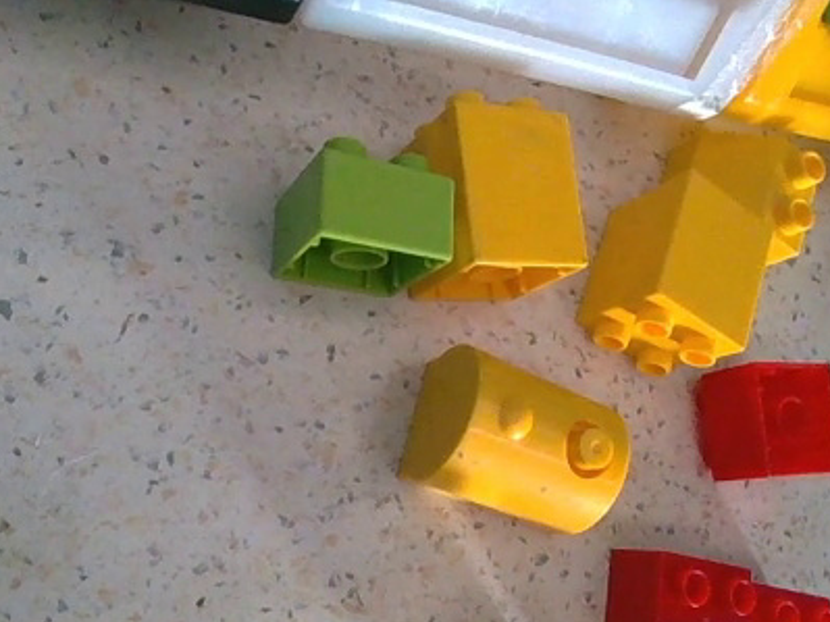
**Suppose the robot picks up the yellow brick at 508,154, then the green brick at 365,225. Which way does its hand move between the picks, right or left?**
left

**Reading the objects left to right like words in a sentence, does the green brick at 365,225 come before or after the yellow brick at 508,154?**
before

